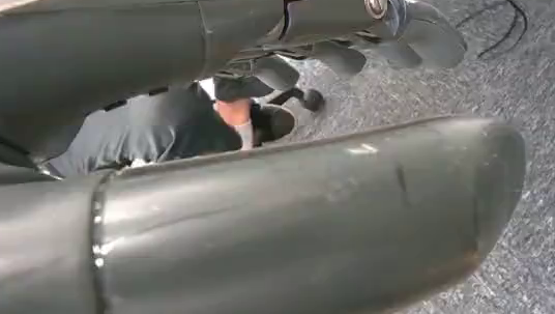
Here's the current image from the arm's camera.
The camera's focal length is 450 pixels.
Tell me which of the point at (552, 247) and the point at (375, 83) sits nearer to the lens. Answer in a sentence. From the camera's viewpoint, the closer of the point at (552, 247) and the point at (375, 83) is the point at (552, 247).
Tell me the distance between the camera and the point at (553, 230). Round it. Answer in a sentence. The point at (553, 230) has a depth from the camera of 59 cm.
How long would a straight line from the point at (501, 74) to the point at (475, 31) be? Round it. Answer in a sentence. The point at (501, 74) and the point at (475, 31) sit about 16 cm from each other.
Need depth of the point at (550, 46) from the camera. Round it. Answer in a sentence. The distance from the camera to the point at (550, 46) is 76 cm.
